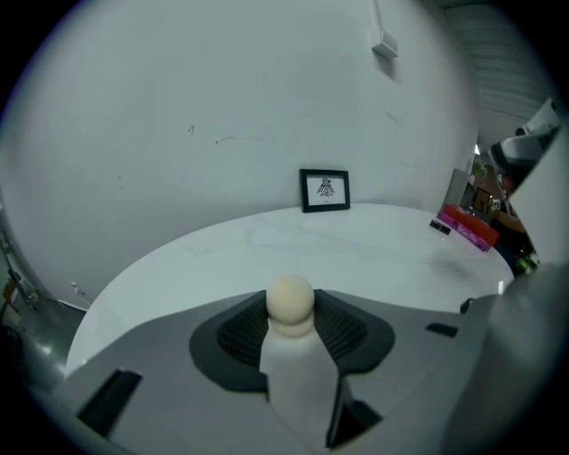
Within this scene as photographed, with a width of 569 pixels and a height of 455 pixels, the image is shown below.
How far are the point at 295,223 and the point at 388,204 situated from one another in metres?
0.457

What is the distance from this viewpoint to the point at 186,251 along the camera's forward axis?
21.0 centimetres

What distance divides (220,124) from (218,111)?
0.101ft

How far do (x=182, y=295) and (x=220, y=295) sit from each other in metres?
0.053

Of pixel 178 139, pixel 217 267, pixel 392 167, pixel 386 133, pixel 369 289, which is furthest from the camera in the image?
pixel 392 167

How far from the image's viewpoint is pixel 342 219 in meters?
0.323

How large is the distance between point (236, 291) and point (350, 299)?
136 mm

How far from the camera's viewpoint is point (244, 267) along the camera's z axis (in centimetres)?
18.9

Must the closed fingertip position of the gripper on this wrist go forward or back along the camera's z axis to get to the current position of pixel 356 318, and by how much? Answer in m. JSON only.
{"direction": "back", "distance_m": 0.055}

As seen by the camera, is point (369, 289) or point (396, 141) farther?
point (396, 141)

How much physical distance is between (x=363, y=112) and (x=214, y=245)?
0.510m

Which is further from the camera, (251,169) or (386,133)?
(386,133)

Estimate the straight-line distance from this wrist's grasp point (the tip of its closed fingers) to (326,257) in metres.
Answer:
0.117

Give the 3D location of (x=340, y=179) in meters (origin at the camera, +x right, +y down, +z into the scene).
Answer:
(0.157, -0.137, 0.362)

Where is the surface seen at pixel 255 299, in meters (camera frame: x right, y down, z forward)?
(-0.021, 0.050, 0.085)

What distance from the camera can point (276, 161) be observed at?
309mm

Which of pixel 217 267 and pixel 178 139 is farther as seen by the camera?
pixel 178 139

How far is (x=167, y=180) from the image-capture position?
0.254m

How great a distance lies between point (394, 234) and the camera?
0.891 ft

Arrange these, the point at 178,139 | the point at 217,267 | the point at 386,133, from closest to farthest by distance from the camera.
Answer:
the point at 217,267, the point at 178,139, the point at 386,133

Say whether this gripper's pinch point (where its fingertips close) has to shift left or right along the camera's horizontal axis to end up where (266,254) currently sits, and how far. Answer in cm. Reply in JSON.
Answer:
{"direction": "left", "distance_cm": 4.1}

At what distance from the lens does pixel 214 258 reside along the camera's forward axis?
202 mm

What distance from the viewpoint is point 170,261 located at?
0.603ft

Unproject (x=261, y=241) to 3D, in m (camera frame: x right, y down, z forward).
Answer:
(-0.045, 0.027, 0.244)

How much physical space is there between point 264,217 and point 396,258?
297mm

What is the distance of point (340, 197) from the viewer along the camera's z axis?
14.53 inches

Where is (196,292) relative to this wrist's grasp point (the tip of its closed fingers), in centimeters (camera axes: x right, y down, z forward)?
(-12.4, 3.3, 3.6)
